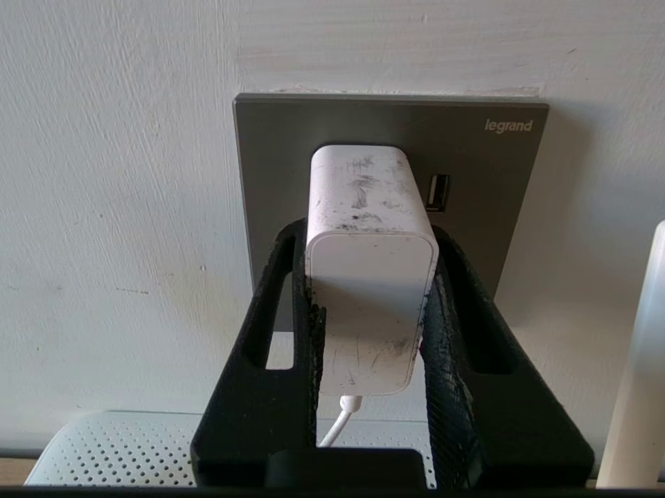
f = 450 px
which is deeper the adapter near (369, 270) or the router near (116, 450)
The router

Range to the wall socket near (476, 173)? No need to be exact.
13 centimeters

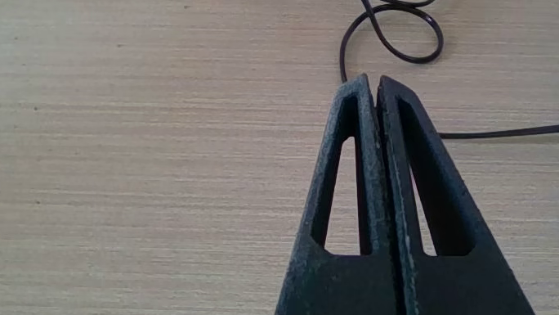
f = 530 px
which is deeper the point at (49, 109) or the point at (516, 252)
The point at (49, 109)

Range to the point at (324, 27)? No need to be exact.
38 centimeters

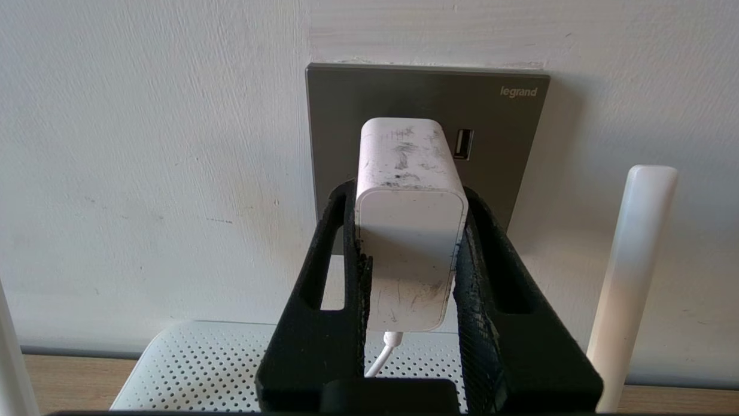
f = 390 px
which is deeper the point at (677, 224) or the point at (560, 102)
The point at (677, 224)

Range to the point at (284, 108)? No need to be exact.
17 centimeters

